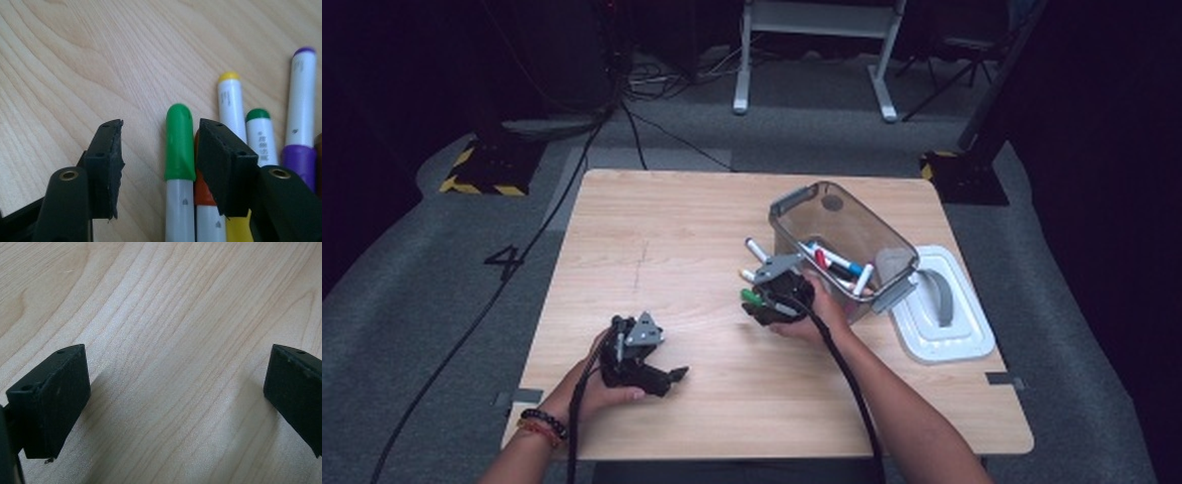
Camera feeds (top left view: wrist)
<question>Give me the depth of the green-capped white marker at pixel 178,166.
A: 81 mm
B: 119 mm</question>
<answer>B</answer>
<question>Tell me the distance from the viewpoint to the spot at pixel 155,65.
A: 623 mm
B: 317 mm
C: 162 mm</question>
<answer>C</answer>
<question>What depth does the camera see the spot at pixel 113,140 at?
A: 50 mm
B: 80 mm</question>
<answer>B</answer>
